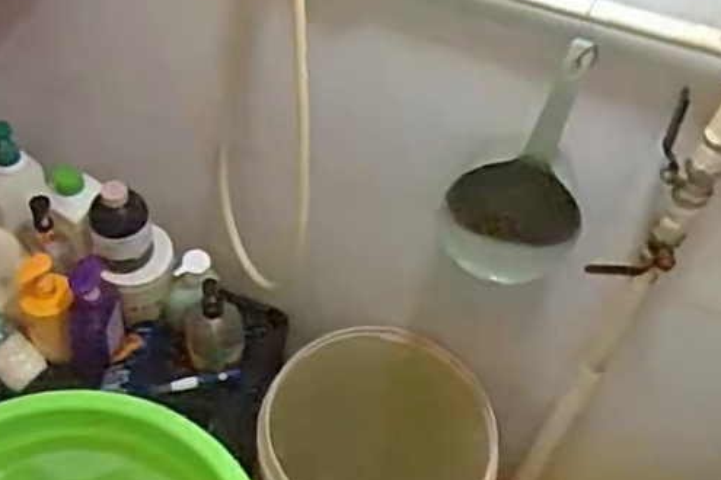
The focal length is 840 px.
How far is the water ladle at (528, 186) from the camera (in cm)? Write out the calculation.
Endpoints: (597, 55), (439, 241)
True size ~ 24.3 cm
Size in pixels = sqrt((597 - 439)**2 + (241 - 55)**2) = 244 px
Depth = focal length * true size / size in pixels = 840 * 24.3 / 244 = 83.7 cm
